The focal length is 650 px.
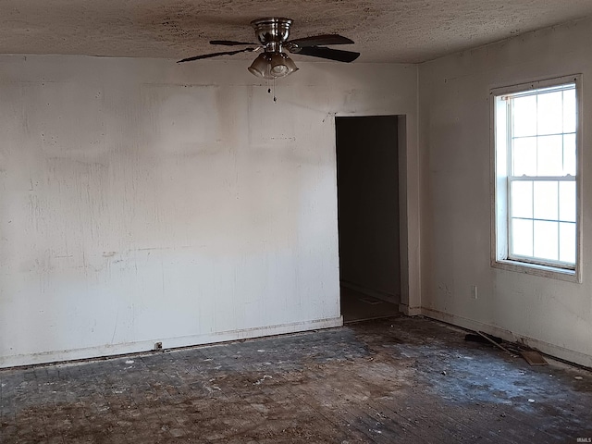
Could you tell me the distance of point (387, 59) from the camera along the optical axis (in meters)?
6.61

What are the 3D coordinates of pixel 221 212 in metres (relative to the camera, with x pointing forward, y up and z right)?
(6.23, 0.09, -0.72)

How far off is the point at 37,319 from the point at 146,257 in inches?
42.2

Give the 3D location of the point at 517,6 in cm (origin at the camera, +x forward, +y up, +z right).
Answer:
(450, 149, 154)

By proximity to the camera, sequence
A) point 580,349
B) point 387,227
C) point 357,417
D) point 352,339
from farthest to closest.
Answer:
point 387,227
point 352,339
point 580,349
point 357,417

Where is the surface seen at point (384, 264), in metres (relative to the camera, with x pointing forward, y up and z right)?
(7.95, -0.52, 1.08)

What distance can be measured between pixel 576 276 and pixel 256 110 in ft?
10.6

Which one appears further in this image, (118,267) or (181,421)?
(118,267)

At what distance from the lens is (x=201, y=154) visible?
20.1ft

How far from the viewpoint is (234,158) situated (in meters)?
6.26

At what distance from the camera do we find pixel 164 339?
607 cm

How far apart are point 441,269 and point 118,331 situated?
330 cm

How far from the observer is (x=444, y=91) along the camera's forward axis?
6.57 m

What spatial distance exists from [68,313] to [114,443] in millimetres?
2066

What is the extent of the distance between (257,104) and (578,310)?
3.42 metres

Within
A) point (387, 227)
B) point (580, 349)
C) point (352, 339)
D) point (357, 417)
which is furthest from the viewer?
point (387, 227)

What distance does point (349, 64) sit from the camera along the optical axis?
6715 millimetres

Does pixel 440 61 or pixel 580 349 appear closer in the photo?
pixel 580 349

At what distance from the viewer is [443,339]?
6.10 m

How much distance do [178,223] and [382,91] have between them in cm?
257

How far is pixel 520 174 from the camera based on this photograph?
227 inches

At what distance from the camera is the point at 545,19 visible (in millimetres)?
4938
